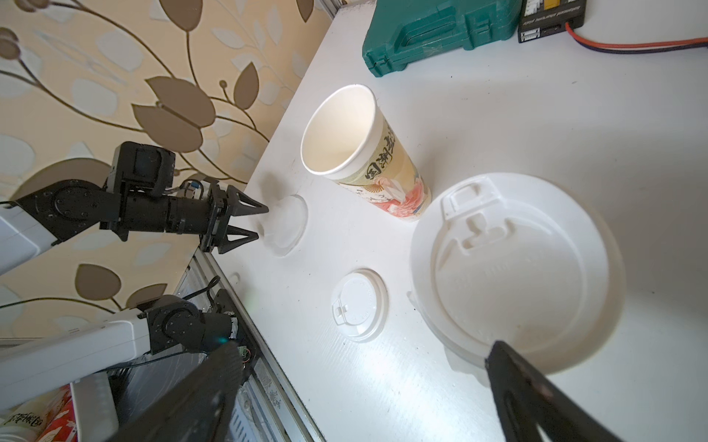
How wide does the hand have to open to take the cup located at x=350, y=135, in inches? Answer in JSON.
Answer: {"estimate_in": 3.0}
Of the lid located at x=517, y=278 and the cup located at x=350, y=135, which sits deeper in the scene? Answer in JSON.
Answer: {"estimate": "cup"}
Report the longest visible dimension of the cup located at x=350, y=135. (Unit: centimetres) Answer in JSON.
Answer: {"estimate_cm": 13.4}
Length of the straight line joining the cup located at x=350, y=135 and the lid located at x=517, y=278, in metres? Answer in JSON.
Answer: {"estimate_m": 0.189}
